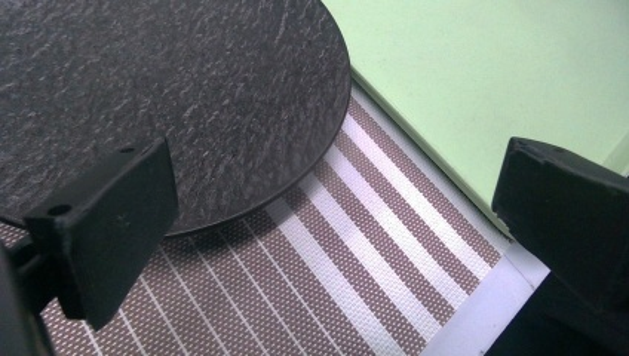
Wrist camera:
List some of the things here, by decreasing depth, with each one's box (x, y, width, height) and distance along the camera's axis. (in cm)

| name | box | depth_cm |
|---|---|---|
| light green board | [323, 0, 306, 224] | 23.5 |
| black round plate | [0, 0, 350, 236] | 17.9 |
| striped woven placemat | [45, 89, 464, 266] | 16.7 |

